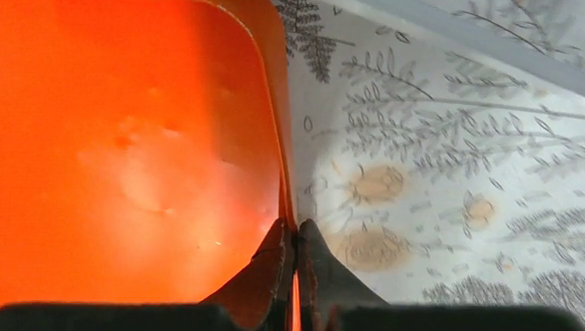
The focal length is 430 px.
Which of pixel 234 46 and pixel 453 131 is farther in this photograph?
pixel 453 131

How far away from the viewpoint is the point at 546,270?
0.641 ft

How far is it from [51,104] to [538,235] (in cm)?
20.3

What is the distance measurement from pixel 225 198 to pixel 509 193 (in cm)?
11.4

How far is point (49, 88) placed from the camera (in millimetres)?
154

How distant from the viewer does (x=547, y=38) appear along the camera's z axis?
134mm

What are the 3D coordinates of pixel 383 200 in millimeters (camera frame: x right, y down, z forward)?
(38, 15, 179)

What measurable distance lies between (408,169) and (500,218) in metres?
0.048

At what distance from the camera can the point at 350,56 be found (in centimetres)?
14.3

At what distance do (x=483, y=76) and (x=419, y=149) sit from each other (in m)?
0.034

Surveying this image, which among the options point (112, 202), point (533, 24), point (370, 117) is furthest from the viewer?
point (112, 202)

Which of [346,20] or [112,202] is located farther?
[112,202]

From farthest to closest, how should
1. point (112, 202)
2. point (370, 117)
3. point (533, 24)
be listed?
point (112, 202)
point (370, 117)
point (533, 24)

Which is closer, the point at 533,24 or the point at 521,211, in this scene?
the point at 533,24

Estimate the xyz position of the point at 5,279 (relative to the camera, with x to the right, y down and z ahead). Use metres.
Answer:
(-0.151, 0.060, 0.226)

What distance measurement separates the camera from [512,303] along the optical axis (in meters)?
0.210

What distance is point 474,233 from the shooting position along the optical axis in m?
0.185

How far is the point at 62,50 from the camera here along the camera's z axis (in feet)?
0.474

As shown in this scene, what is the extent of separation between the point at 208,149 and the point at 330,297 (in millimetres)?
93

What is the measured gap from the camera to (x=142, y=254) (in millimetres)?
198

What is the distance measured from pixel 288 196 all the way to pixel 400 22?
0.066 meters

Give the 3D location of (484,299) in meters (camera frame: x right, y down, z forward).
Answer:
(0.096, 0.067, 0.212)

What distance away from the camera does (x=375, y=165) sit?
0.169m
